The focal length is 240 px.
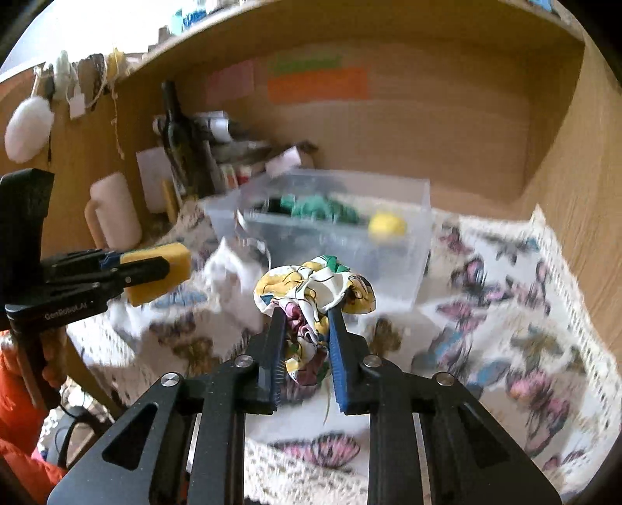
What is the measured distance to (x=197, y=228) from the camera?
15.52 inches

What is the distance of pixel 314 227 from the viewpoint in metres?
0.220

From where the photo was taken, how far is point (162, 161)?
42.0 cm

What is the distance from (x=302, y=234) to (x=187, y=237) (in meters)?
0.243

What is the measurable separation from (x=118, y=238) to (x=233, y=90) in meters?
0.404

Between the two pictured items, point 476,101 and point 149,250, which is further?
point 476,101

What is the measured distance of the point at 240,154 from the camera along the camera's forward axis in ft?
1.284

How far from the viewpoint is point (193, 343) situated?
19.8 cm

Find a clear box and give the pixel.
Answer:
(334,229)

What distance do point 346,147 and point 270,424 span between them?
17.91 inches

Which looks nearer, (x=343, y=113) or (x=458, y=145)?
(x=458, y=145)

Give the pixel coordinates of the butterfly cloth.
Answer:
(505, 310)

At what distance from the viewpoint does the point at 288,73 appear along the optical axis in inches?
14.82

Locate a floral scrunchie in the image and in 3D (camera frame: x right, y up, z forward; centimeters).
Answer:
(315,295), at (0.5, -2.0, 12.6)

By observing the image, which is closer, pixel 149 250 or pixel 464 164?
pixel 149 250

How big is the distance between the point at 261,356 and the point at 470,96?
1.576ft

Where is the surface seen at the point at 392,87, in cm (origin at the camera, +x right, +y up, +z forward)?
(15.5, 30.4, 32.8)

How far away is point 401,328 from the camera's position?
7.77 inches

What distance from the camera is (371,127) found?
0.390 meters

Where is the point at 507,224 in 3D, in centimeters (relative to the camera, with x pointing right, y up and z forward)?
(33.9, 5.5, 29.4)
